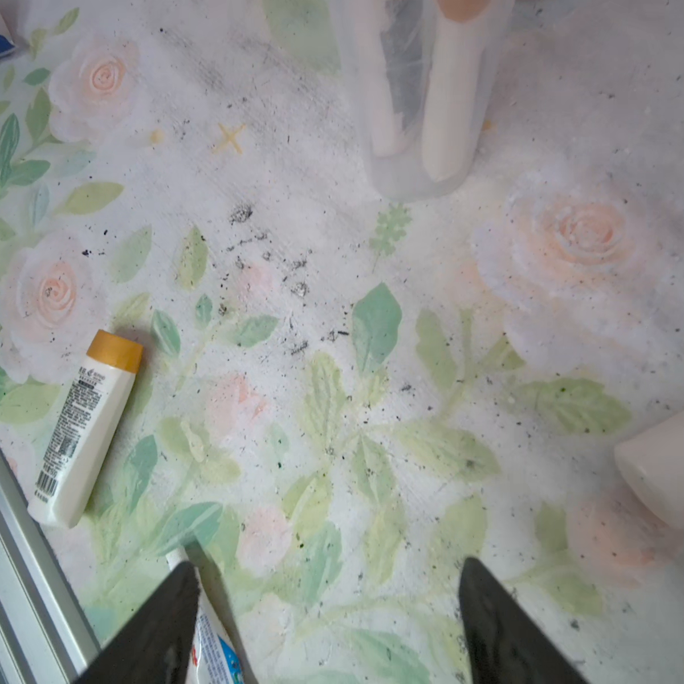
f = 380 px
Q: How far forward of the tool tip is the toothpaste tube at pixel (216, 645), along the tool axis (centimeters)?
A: 6.3 centimeters.
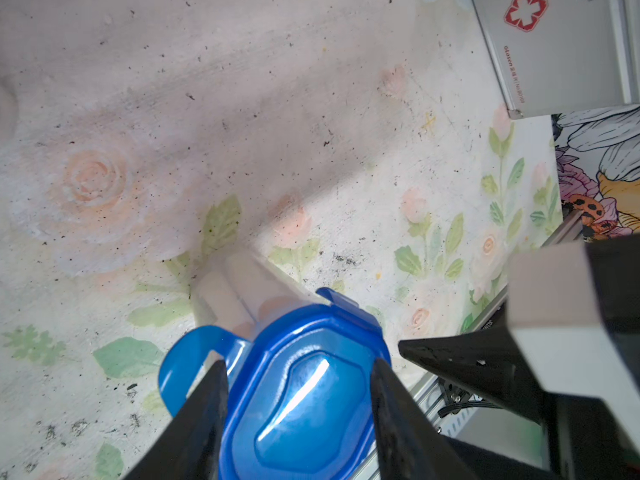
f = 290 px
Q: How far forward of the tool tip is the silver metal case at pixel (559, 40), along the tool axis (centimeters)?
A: 28.9 centimeters.
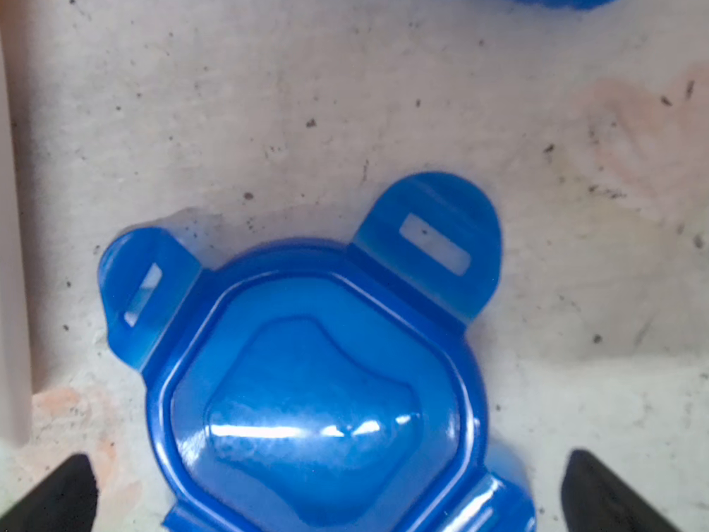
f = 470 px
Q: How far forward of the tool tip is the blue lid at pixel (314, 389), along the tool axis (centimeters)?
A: 2.3 centimeters.
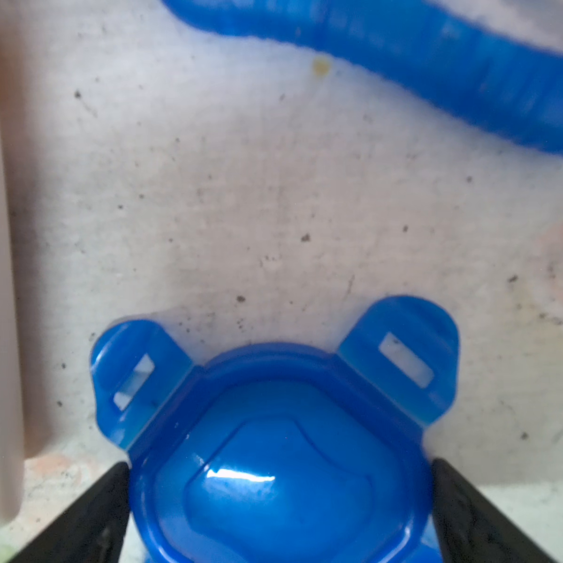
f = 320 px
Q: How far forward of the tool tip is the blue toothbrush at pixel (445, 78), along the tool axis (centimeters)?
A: 1.1 centimeters.
